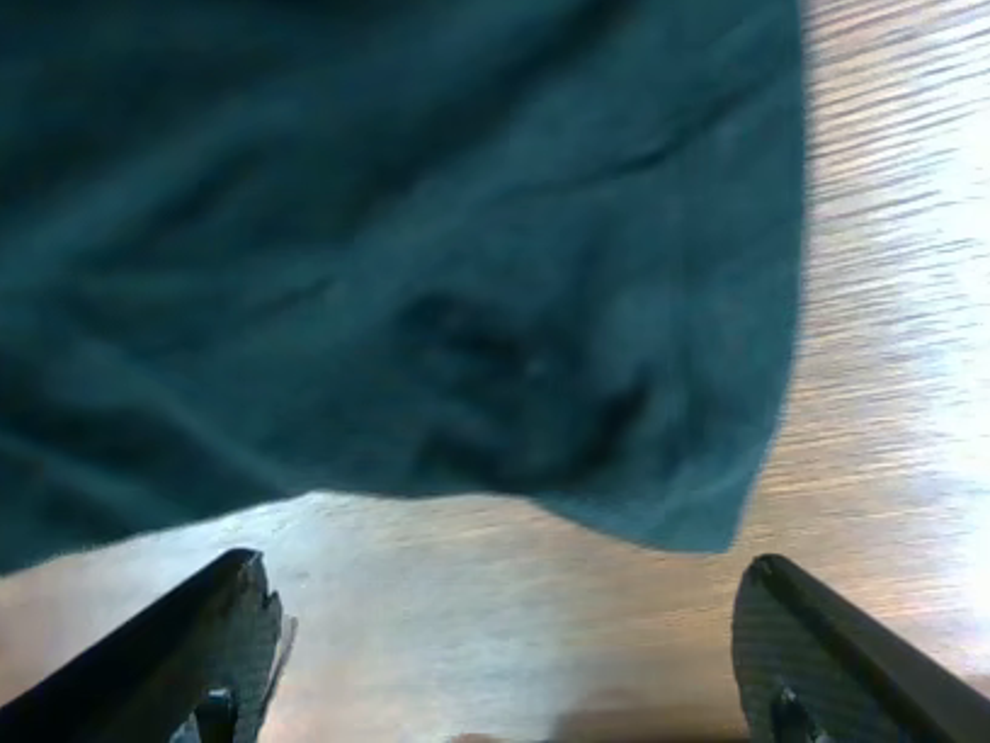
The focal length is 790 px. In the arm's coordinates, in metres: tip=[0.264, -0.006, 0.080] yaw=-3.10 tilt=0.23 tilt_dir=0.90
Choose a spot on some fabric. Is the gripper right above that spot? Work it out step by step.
Fabric: at (270, 185)
Spot straight below the gripper: (569, 227)
Gap right in the picture: about -0.067 m
Gap up in the picture: about 0.005 m
Picture right, in the arm's axes = (cos(yaw), sin(yaw)) = (cos(-3.10), sin(-3.10)) = (-0.999, -0.042)
Picture up, in the arm's axes = (-sin(yaw), cos(yaw)) = (0.042, -0.999)
Move = gap right * picture right + gap up * picture up = -0.067 * (-0.999, -0.042) + 0.005 * (0.042, -0.999) = (0.067, -0.002) m
Target = tip + move = (0.264, -0.006) + (0.067, -0.002) = (0.331, -0.008) m
Distance to move = sqrt(0.067^2 + (-0.002)^2) = 0.067 m
Lined up (within 0.02 m)? 0.067 >= 0.02, so no
